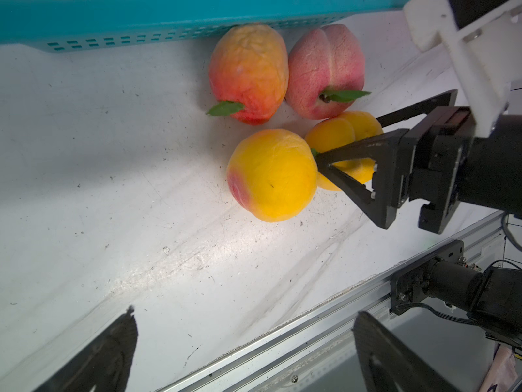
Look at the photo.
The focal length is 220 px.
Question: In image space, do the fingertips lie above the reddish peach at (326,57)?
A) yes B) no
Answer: B)

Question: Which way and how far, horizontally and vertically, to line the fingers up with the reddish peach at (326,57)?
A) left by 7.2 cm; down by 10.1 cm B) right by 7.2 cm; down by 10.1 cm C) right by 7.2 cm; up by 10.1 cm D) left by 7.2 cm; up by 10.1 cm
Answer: C)

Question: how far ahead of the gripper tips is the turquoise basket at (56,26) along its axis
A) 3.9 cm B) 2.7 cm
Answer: A)

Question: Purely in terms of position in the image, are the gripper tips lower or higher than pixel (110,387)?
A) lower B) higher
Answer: B)

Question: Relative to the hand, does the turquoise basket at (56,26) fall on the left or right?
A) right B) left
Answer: B)

